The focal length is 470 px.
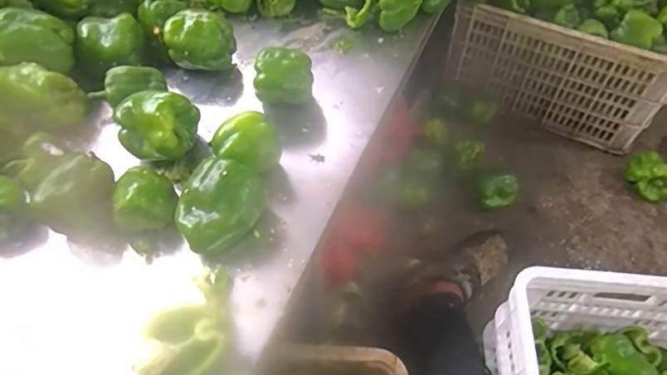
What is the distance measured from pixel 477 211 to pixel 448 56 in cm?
43.2

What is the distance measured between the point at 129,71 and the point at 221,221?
0.293 m

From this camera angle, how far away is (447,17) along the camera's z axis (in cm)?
113.8

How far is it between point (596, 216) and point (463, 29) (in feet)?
1.783

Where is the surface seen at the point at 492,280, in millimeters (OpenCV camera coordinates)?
(328, 193, 967)

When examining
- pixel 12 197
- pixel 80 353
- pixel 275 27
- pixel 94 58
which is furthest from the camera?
pixel 275 27

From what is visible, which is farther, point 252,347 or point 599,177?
point 599,177

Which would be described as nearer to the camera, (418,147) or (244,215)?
(244,215)

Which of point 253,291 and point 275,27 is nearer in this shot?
point 253,291

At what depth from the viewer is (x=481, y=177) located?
3.413ft

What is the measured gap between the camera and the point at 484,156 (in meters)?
1.164

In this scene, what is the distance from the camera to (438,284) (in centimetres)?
87.2

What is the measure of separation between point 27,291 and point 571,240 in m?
1.014

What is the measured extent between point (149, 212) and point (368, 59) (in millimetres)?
442

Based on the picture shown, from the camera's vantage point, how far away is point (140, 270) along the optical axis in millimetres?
562

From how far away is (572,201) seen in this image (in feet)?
3.630

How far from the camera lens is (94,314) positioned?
528 mm

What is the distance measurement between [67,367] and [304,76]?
0.469 meters

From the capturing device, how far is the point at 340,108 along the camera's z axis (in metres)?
0.718

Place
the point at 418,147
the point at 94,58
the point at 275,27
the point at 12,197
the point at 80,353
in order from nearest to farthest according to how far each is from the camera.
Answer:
1. the point at 80,353
2. the point at 12,197
3. the point at 94,58
4. the point at 275,27
5. the point at 418,147

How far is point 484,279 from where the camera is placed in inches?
37.03

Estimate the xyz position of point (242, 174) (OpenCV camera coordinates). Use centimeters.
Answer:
(-10.9, -1.5, 56.4)

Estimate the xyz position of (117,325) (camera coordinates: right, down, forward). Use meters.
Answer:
(-0.239, 0.153, 0.519)
